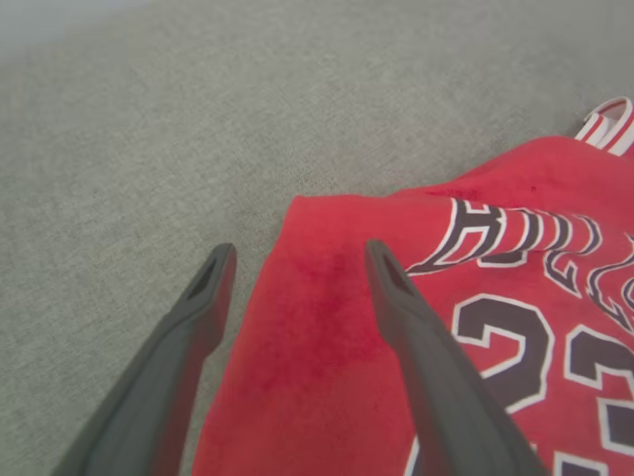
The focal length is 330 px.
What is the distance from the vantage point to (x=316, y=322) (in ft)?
0.447

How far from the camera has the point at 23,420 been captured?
132 millimetres

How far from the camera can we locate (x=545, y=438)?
11.7 centimetres

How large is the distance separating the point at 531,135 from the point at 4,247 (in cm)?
32.1

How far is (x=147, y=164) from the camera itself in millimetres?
179

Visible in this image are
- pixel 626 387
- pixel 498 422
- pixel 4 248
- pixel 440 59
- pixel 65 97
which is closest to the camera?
pixel 498 422

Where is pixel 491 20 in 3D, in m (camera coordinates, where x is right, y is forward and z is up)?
(0.147, 0.262, 0.184)

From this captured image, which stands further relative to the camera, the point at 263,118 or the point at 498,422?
the point at 263,118

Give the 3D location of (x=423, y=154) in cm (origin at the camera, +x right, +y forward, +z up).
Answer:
(6.7, 20.2, 5.3)

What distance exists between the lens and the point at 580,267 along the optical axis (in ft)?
0.542

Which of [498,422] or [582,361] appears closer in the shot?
[498,422]

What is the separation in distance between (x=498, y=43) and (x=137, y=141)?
0.918 feet

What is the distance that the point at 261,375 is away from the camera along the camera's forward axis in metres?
0.133

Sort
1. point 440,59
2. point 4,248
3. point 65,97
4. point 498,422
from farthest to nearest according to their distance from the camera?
point 440,59, point 65,97, point 4,248, point 498,422

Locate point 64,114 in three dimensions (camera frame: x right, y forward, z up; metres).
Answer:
(-0.153, 0.188, 0.075)

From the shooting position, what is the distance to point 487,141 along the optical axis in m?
0.212

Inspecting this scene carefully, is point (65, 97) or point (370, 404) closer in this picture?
point (370, 404)

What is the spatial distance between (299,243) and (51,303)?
12.1cm

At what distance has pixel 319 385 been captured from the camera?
0.432 ft

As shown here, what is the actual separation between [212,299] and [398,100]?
0.625ft

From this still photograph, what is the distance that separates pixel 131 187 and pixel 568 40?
366 millimetres

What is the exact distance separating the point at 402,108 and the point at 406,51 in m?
0.056

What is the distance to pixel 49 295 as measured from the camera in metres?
0.149
